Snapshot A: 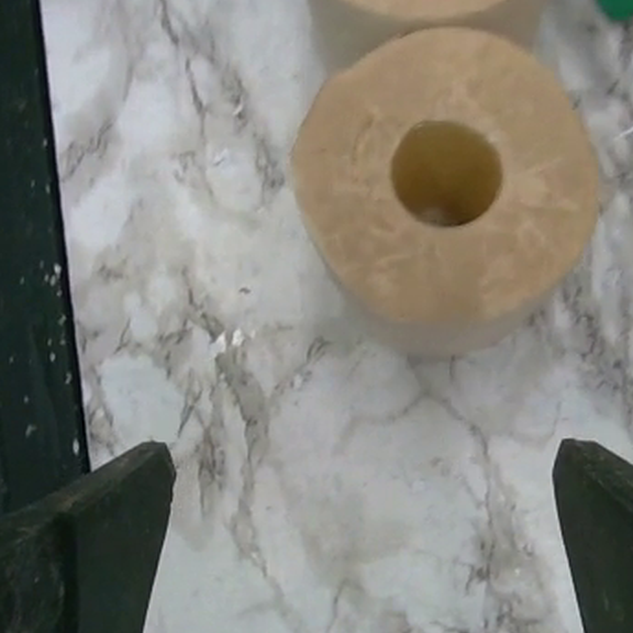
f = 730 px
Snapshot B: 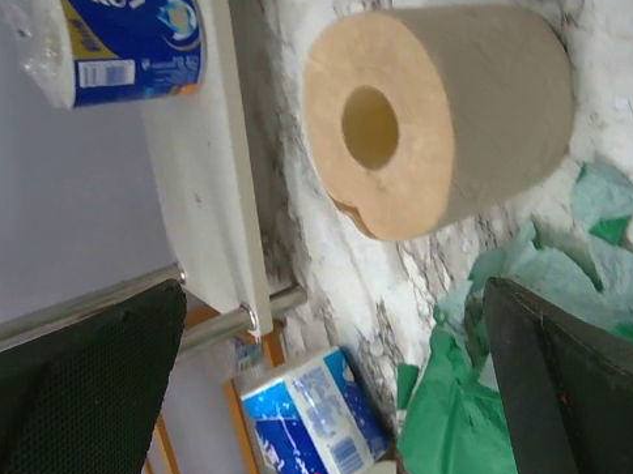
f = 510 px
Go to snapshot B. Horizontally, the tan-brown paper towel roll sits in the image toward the right.
